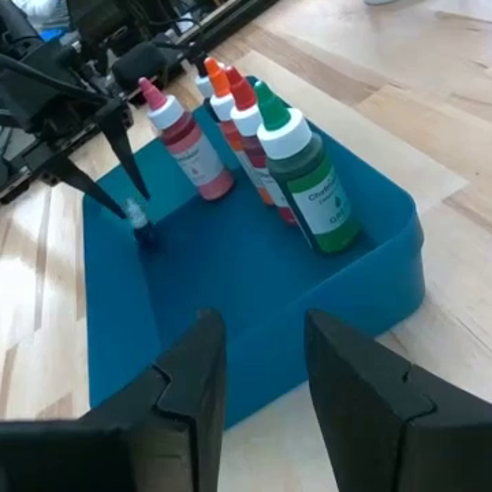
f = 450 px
The real-world width of the pink-labelled bottle at pixel (183, 137) is close to 3.2 centimeters.
Checking the pink-labelled bottle at pixel (183, 137) against the white cap at pixel (286, 141), the one with less depth is the white cap.
Physically, the pink-labelled bottle at pixel (183, 137) is about 11.9 centimeters in length.
Taking depth into account, the pink-labelled bottle at pixel (183, 137) and the white cap at pixel (286, 141) are 14.8 centimeters apart.
